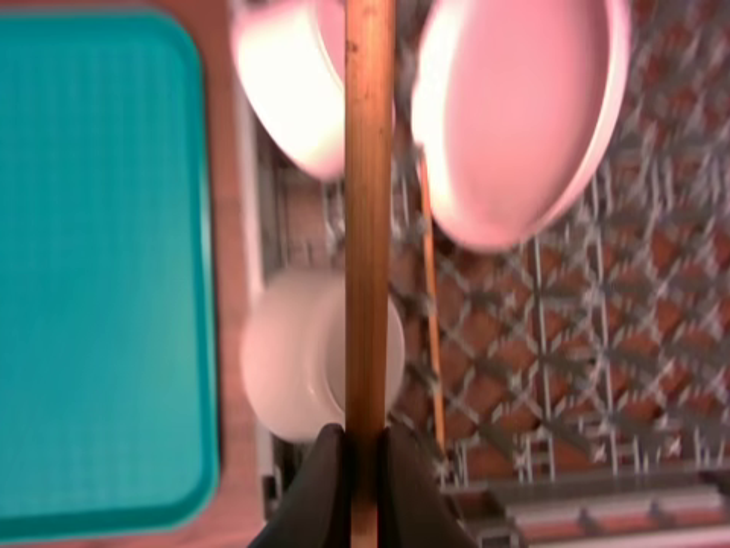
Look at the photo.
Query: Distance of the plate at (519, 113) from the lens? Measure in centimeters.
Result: Roughly 29.7 centimeters
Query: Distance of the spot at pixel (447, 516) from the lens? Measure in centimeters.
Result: Roughly 6.1 centimeters
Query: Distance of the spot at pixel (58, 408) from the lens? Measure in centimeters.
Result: Roughly 39.2 centimeters
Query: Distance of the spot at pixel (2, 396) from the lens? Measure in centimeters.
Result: Roughly 39.0 centimeters
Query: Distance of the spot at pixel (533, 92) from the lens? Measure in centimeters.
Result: Roughly 28.7 centimeters
